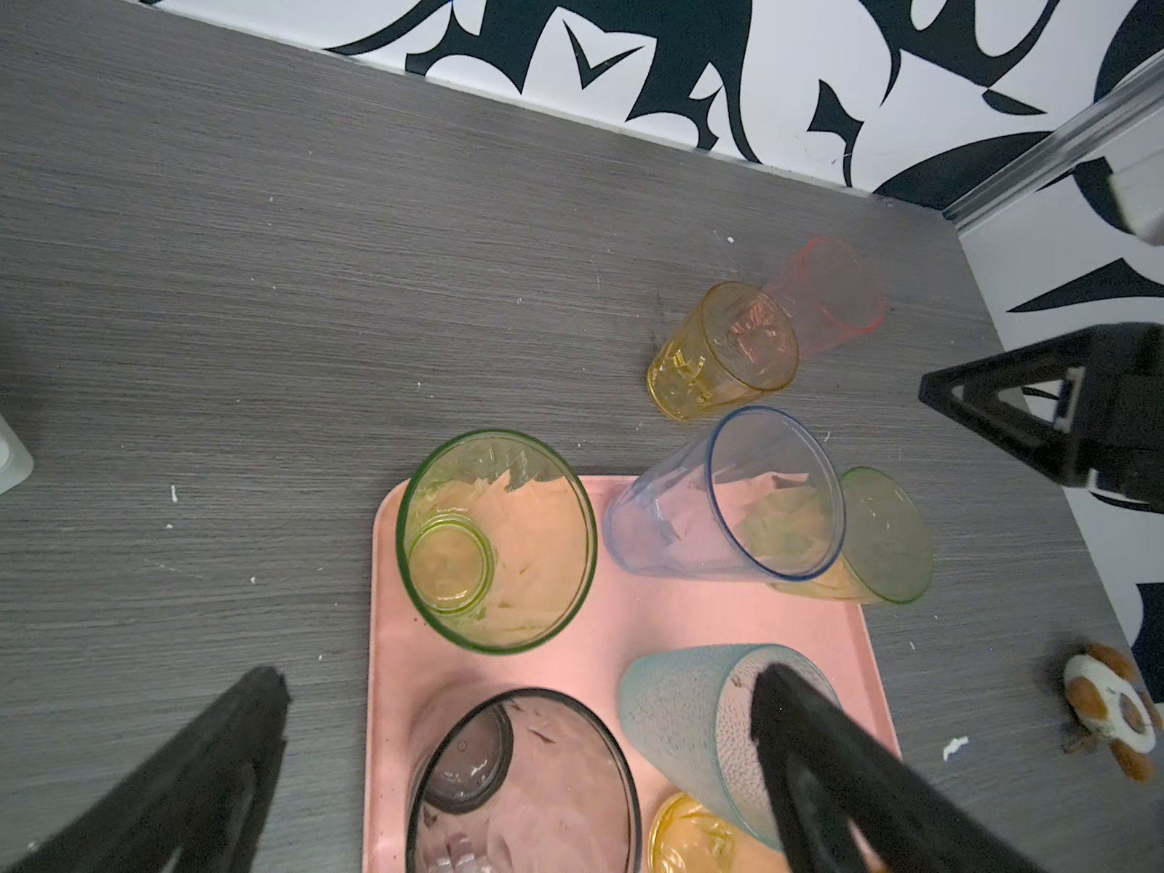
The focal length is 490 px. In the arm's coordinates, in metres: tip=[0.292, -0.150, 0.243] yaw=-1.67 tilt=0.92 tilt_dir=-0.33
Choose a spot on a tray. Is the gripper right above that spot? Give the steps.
Tray: pixel (640, 616)
Where the gripper would land: (399, 664)
Gap right in the image ≈ 0.166 m
Gap up in the image ≈ 0.028 m
Image right, in the arm's axes = (cos(yaw), sin(yaw)) = (cos(-1.67), sin(-1.67)) = (-0.099, -0.995)
Image up, in the arm's axes = (-sin(yaw), cos(yaw)) = (0.995, -0.099)
Move = gap right · image right + gap up · image up = 0.166 · (-0.099, -0.995) + 0.028 · (0.995, -0.099) = (0.011, -0.168) m
Target = tip + move = (0.292, -0.150) + (0.011, -0.168) = (0.303, -0.318) m
Length of the move = √(0.011² + (-0.168)²) = 0.168 m
Lined up (within 0.02 m)? 0.168 ≥ 0.02, so no
